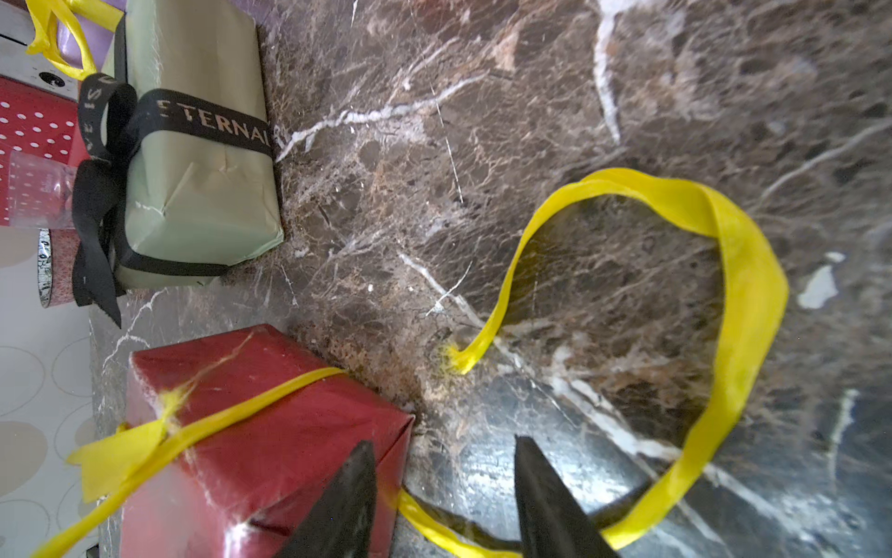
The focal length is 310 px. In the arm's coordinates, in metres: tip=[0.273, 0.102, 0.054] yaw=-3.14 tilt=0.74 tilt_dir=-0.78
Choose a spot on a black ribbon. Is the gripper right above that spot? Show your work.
Black ribbon: pixel (165, 109)
Spot straight below the gripper: (504, 407)
Gap right in the image ≈ -0.173 m
Gap up in the image ≈ 0.139 m
Image right, in the arm's axes = (cos(yaw), sin(yaw)) = (cos(-3.14), sin(-3.14)) = (-1.000, -0.002)
Image up, in the arm's axes = (-sin(yaw), cos(yaw)) = (0.002, -1.000)
Move = gap right × image right + gap up × image up = -0.173 × (-1.000, -0.002) + 0.139 × (0.002, -1.000) = (0.173, -0.139) m
New position = tip + move = (0.273, 0.102) + (0.173, -0.139) = (0.446, -0.037) m
Distance to move = √(0.173² + (-0.139)²) = 0.222 m
Lined up (within 0.02 m)? 0.222 ≥ 0.02, so no
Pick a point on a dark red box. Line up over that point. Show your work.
Dark red box: pixel (227, 501)
Spot straight below the gripper: (504, 407)
Gap right in the image ≈ -0.060 m
Gap up in the image ≈ -0.016 m
Image right, in the arm's axes = (cos(yaw), sin(yaw)) = (cos(-3.14), sin(-3.14)) = (-1.000, -0.002)
Image up, in the arm's axes = (-sin(yaw), cos(yaw)) = (0.002, -1.000)
Move = gap right × image right + gap up × image up = -0.060 × (-1.000, -0.002) + (-0.016) × (0.002, -1.000) = (0.060, 0.016) m
New position = tip + move = (0.273, 0.102) + (0.060, 0.016) = (0.333, 0.118) m
Distance to move = √(0.060² + 0.016²) = 0.062 m
Lined up before the move (within 0.02 m)? 0.062 ≥ 0.02, so no
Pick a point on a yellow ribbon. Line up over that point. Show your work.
Yellow ribbon: pixel (689, 204)
Spot straight below the gripper: (504, 407)
Gap right in the image ≈ 0.063 m
Gap up in the image ≈ 0.073 m
Image right, in the arm's axes = (cos(yaw), sin(yaw)) = (cos(-3.14), sin(-3.14)) = (-1.000, -0.002)
Image up, in the arm's axes = (-sin(yaw), cos(yaw)) = (0.002, -1.000)
Move = gap right × image right + gap up × image up = 0.063 × (-1.000, -0.002) + 0.073 × (0.002, -1.000) = (-0.063, -0.073) m
New position = tip + move = (0.273, 0.102) + (-0.063, -0.073) = (0.210, 0.029) m
Distance to move = √((-0.063)² + (-0.073)²) = 0.096 m
Lined up before the move (within 0.02 m)? 0.096 ≥ 0.02, so no
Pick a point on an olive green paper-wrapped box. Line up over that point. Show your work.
Olive green paper-wrapped box: pixel (202, 204)
Spot straight below the gripper: (504, 407)
Gap right in the image ≈ -0.159 m
Gap up in the image ≈ 0.090 m
Image right, in the arm's axes = (cos(yaw), sin(yaw)) = (cos(-3.14), sin(-3.14)) = (-1.000, -0.002)
Image up, in the arm's axes = (-sin(yaw), cos(yaw)) = (0.002, -1.000)
Move = gap right × image right + gap up × image up = -0.159 × (-1.000, -0.002) + 0.090 × (0.002, -1.000) = (0.159, -0.090) m
New position = tip + move = (0.273, 0.102) + (0.159, -0.090) = (0.432, 0.012) m
Distance to move = √(0.159² + (-0.090)²) = 0.183 m
Lined up before the move (within 0.02 m)? 0.183 ≥ 0.02, so no
